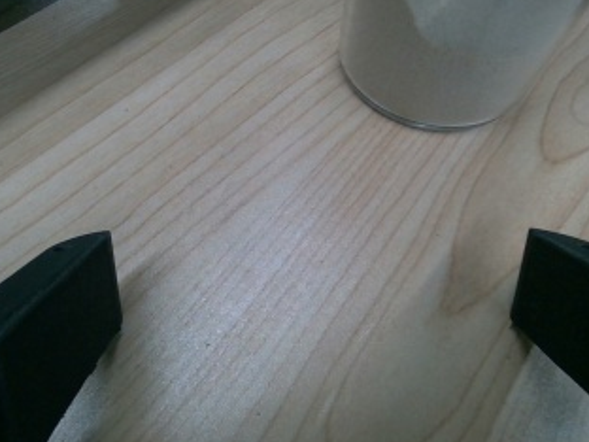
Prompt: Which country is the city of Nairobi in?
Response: Kenya

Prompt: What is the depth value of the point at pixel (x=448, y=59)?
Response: I'd estimate 98 millimetres.

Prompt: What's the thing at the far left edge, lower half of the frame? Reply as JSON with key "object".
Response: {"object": "black gripper finger"}

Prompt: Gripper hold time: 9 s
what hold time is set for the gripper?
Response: 9 seconds

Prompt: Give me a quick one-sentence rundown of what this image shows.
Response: A wrist-camera view of a pale wood-grain surface with two black gripper fingers at the sides and the lower part of a greyish cylindrical container near the top.

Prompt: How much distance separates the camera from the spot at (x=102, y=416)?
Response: Close to 81 millimetres.

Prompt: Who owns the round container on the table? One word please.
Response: Unknown

